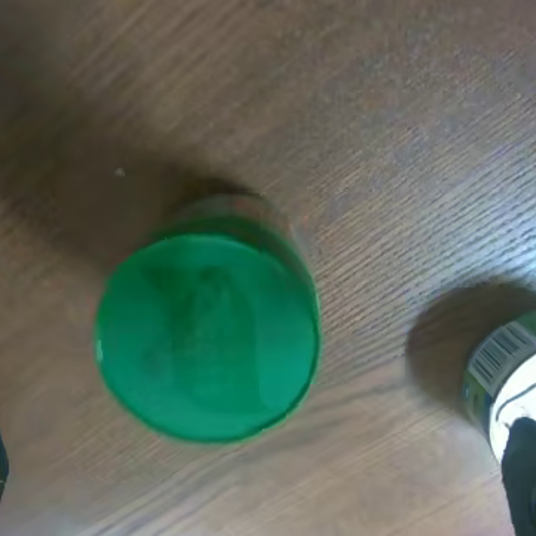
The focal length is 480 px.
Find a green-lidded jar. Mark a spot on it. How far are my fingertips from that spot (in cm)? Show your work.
Where the fingertips would meet: at (256, 444), depth ~ 9.5 cm
Green-lidded jar: at (207, 314), depth ~ 13.5 cm
Ahead = object depth - fingertip depth = 13.5 - 9.5 = 4.0 cm
Right of the fingertips ~ -1.4 cm
Down from the fingertips ~ -2.1 cm
Distance = sqrt(ahead**2 + right**2 + down**2) = sqrt(4.0**2 + (-1.4)**2 + (-2.1)**2) = 4.7 cm
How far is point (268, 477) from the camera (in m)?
0.25
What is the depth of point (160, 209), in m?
0.21
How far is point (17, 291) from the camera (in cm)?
22.6
